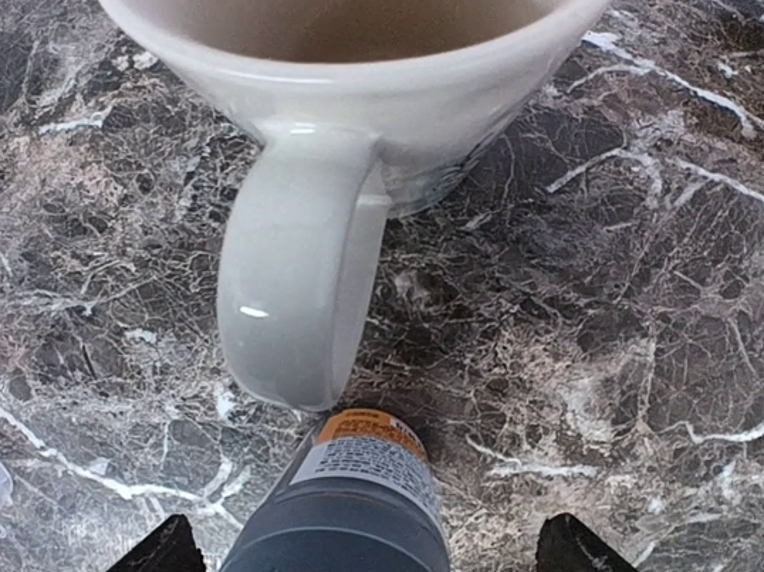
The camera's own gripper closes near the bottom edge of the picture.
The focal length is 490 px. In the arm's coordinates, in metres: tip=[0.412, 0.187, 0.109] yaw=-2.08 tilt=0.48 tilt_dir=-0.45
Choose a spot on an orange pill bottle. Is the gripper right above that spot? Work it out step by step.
Orange pill bottle: at (335, 554)
Going straight down, the gripper lands at: (370, 546)
Offset right in the image ≈ -0.006 m
Offset up in the image ≈ 0.005 m
Image right, in the arm's axes = (cos(yaw), sin(yaw)) = (cos(-2.08), sin(-2.08)) = (-0.487, -0.873)
Image up, in the arm's axes = (-sin(yaw), cos(yaw)) = (0.873, -0.487)
Move = offset right · image right + offset up · image up = -0.006 · (-0.487, -0.873) + 0.005 · (0.873, -0.487) = (0.007, 0.003) m
Goal = tip + move = (0.412, 0.187) + (0.007, 0.003) = (0.419, 0.190) m
Length of the move = √(0.007² + 0.003²) = 0.008 m
Lined up (within 0.02 m)? 0.008 < 0.02, so yes
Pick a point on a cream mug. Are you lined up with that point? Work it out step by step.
Cream mug: at (354, 85)
Going straight down, the gripper lands at: (370, 546)
Offset right in the image ≈ 0.000 m
Offset up in the image ≈ 0.076 m
Image right, in the arm's axes = (cos(yaw), sin(yaw)) = (cos(-2.08), sin(-2.08)) = (-0.487, -0.873)
Image up, in the arm's axes = (-sin(yaw), cos(yaw)) = (0.873, -0.487)
Move = offset right · image right + offset up · image up = 0.000 · (-0.487, -0.873) + 0.076 · (0.873, -0.487) = (0.066, -0.037) m
Goal = tip + move = (0.412, 0.187) + (0.066, -0.037) = (0.478, 0.150) m
Length of the move = √(0.066² + (-0.037)²) = 0.076 m
Lined up (within 0.02 m)? 0.076 ≥ 0.02, so no
